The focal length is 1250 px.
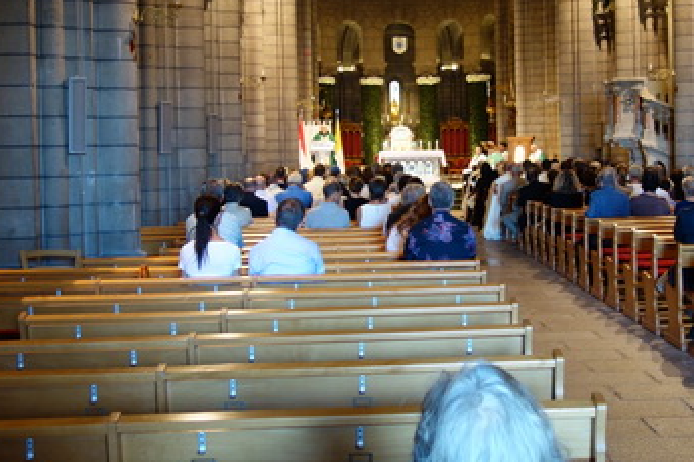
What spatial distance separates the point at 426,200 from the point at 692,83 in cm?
1386

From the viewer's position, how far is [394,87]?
60.6 meters

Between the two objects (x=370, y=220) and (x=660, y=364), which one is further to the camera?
(x=370, y=220)

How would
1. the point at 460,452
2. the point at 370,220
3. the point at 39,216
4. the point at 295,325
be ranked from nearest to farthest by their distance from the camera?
the point at 460,452
the point at 295,325
the point at 39,216
the point at 370,220

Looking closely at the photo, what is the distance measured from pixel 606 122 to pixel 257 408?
90.5ft

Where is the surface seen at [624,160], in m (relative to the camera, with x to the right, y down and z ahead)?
(6.86, -1.75, 30.53)

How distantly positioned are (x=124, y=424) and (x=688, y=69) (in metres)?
21.6

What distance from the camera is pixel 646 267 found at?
45.5ft

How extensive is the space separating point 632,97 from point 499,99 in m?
23.5

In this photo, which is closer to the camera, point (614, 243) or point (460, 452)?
point (460, 452)

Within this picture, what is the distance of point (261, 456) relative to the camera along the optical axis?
4.71 meters

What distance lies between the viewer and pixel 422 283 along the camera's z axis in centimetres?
955

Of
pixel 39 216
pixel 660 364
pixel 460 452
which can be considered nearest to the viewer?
pixel 460 452

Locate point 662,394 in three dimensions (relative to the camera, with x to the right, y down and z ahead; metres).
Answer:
(2.46, 1.27, 9.63)

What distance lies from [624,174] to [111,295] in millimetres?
15454

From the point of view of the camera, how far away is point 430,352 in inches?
256

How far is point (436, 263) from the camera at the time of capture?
10870mm

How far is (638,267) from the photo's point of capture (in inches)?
546

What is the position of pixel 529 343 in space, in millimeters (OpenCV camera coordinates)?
(959, 592, 6539)

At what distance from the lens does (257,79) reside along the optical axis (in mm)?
32981

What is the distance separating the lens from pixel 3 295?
10068 millimetres

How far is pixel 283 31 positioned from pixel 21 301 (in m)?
28.9

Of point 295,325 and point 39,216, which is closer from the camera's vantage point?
point 295,325
